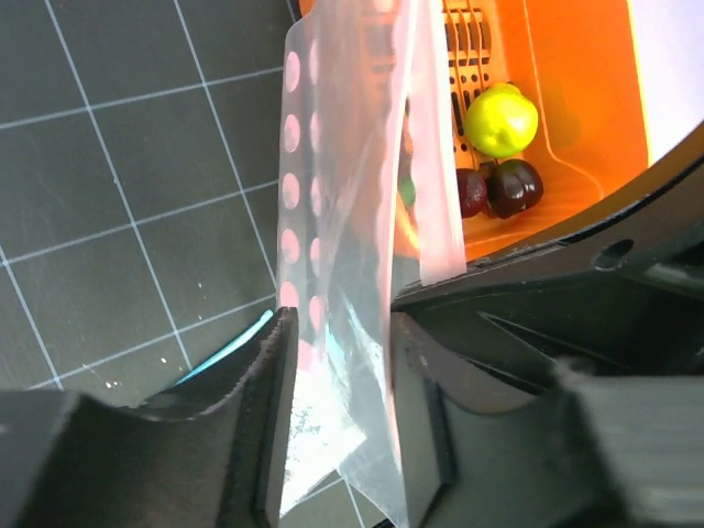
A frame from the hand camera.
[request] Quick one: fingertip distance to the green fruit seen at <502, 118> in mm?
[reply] 370 millimeters
